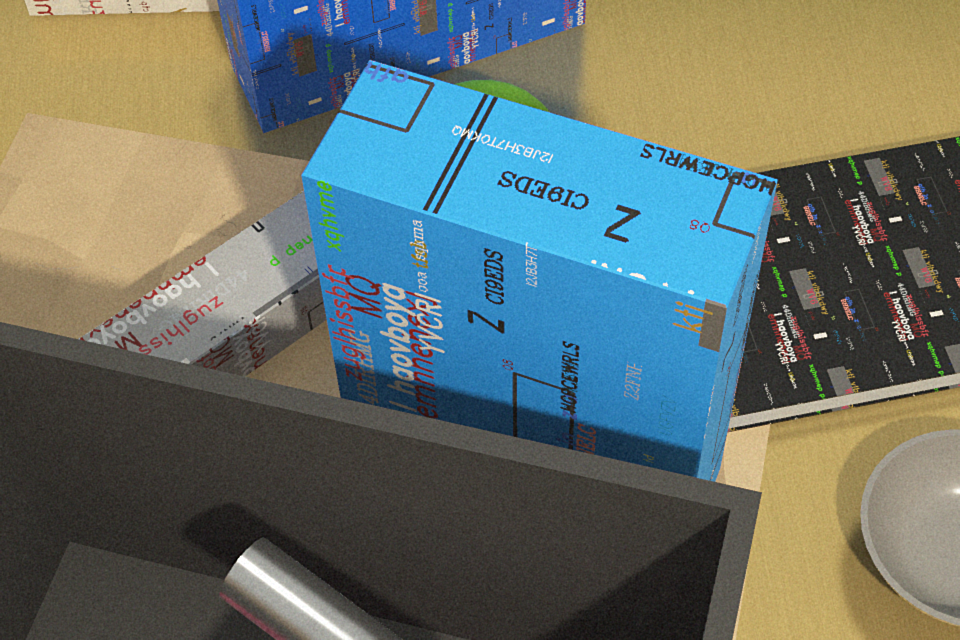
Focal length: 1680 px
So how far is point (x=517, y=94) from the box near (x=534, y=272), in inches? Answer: Approx. 9.1 in
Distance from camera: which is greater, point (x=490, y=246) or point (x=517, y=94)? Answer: Point (x=517, y=94)
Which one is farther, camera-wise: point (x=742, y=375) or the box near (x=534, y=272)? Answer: Point (x=742, y=375)
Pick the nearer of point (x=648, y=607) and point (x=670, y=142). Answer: Point (x=648, y=607)
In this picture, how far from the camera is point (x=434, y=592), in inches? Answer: Approx. 27.2 in
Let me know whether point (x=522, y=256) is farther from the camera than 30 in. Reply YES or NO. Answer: NO
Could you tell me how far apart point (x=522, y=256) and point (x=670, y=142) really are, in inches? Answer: Approx. 12.3 in
